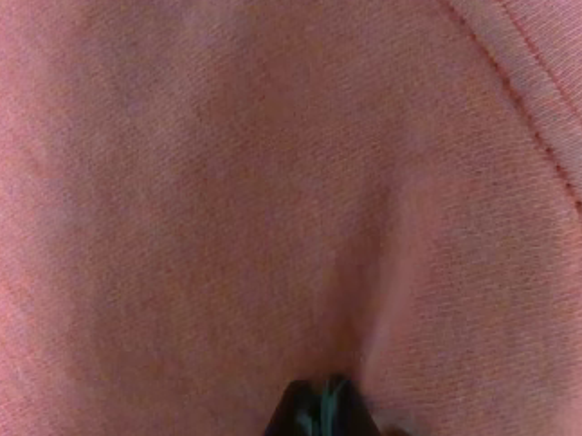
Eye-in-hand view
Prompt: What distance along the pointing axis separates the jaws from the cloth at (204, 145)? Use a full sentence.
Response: Along the gripper's pointing direction, the cloth at (204, 145) lies ahead of the fingertips by 0.7 inches.

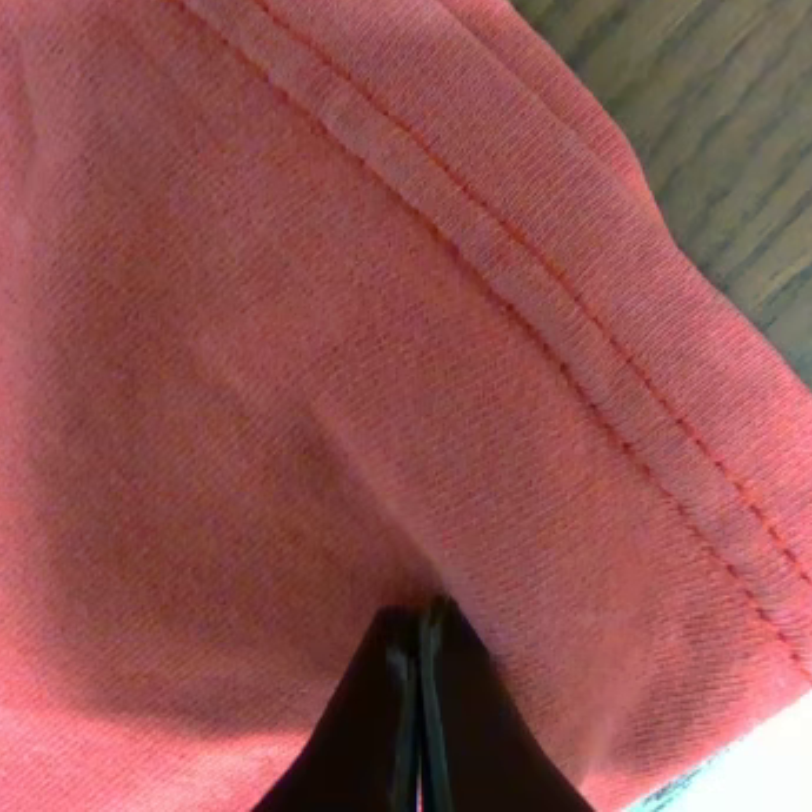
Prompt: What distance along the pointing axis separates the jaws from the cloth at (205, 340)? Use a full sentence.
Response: Along the gripper's pointing direction, the cloth at (205, 340) lies ahead of the fingertips by 0.6 inches.

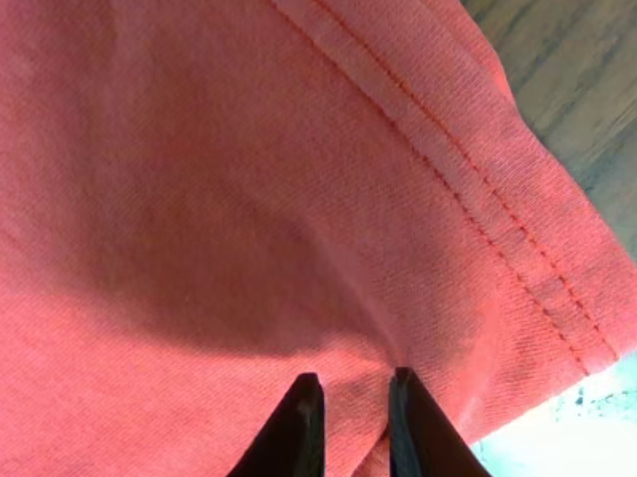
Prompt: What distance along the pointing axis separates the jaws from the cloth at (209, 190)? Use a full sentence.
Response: Along the gripper's pointing direction, the cloth at (209, 190) lies ahead of the fingertips by 0.8 inches.

